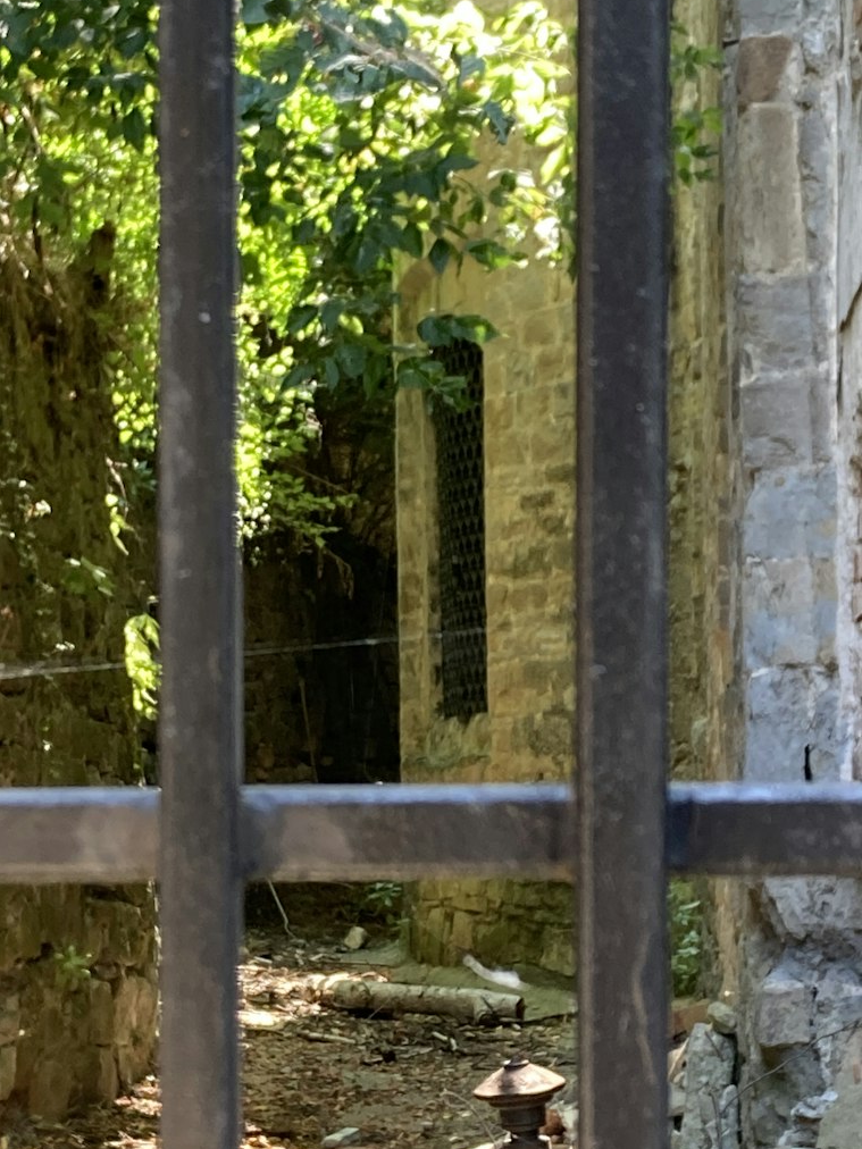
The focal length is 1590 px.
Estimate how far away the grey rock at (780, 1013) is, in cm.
358.8
